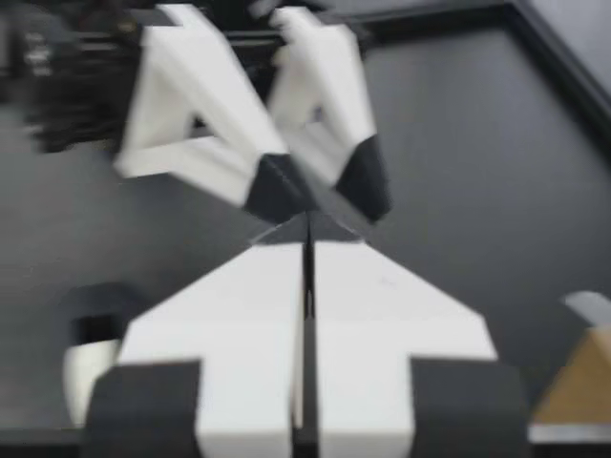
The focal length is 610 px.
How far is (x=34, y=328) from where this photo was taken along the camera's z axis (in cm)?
42.9

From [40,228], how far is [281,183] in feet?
1.195

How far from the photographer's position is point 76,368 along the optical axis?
0.381 metres

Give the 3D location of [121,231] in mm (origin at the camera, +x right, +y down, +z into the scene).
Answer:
(-143, -5, 482)

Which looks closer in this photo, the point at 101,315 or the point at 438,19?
the point at 101,315

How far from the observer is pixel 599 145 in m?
0.538

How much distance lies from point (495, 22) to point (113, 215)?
45.5 cm

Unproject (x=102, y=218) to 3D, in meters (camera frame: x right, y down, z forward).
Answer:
(-0.161, -0.015, 0.489)

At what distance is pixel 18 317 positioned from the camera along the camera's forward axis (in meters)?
0.434

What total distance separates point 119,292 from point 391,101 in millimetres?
314

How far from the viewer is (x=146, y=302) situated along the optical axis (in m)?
0.408

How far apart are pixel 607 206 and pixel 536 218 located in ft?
0.206

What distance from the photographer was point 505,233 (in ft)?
1.572

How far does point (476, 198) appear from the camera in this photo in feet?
1.645

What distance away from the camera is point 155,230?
0.483 meters

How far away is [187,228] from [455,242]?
211mm

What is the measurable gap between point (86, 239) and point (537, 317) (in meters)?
0.343

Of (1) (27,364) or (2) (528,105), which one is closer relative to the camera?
(1) (27,364)

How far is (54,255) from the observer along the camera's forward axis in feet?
1.536

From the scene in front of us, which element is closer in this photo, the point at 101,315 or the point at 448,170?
the point at 101,315

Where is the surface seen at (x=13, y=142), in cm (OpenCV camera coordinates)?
(-25.7, -8.5, 54.0)
